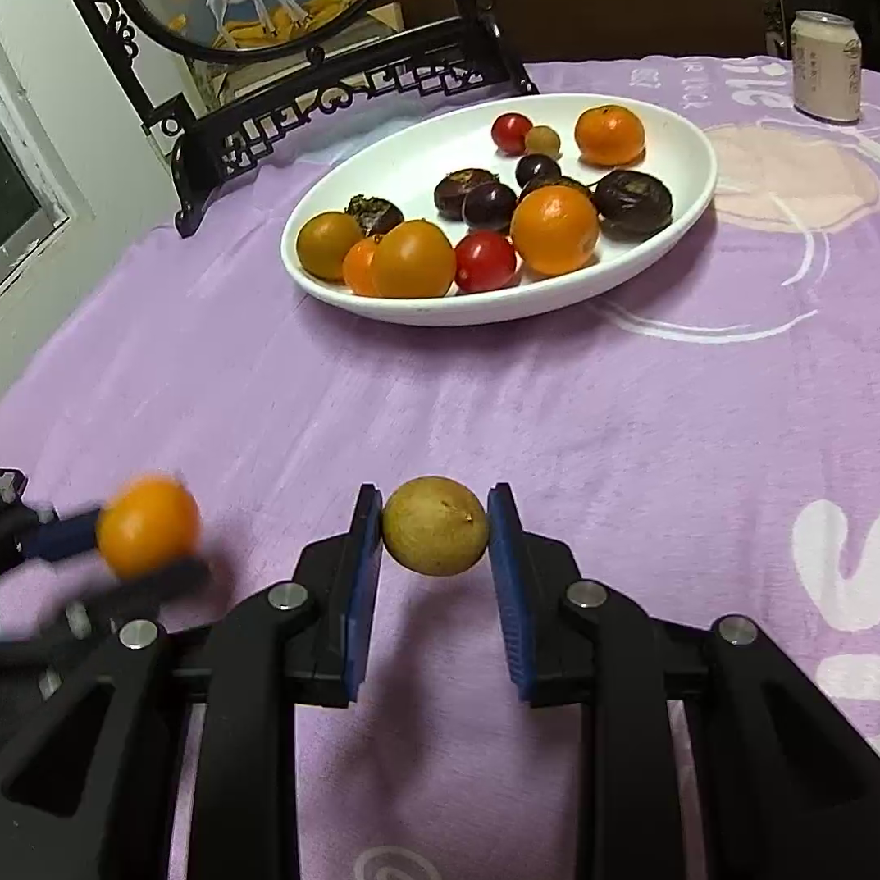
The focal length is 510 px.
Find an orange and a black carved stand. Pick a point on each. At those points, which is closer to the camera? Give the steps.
Orange: at (557, 223), depth ≈ 20.6 cm
Black carved stand: at (461, 53), depth ≈ 44.5 cm
Depths: 20.6 < 44.5
Closer to the camera: orange
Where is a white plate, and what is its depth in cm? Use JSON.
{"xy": [402, 167], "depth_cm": 35.7}
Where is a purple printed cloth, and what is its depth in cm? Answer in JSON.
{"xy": [835, 423], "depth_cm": 14.1}
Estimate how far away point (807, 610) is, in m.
0.106
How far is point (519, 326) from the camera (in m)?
0.224
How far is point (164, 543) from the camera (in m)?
0.139
